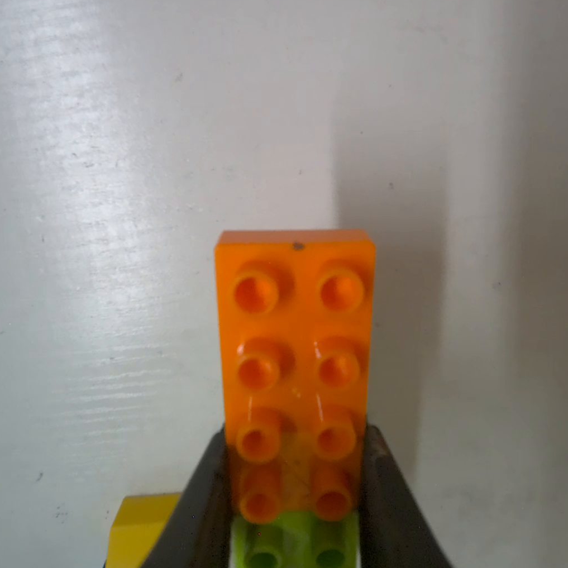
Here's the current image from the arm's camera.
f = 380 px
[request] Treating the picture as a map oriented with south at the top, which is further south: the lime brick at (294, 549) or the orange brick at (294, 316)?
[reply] The orange brick.
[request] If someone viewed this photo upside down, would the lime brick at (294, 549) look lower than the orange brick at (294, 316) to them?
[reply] No.
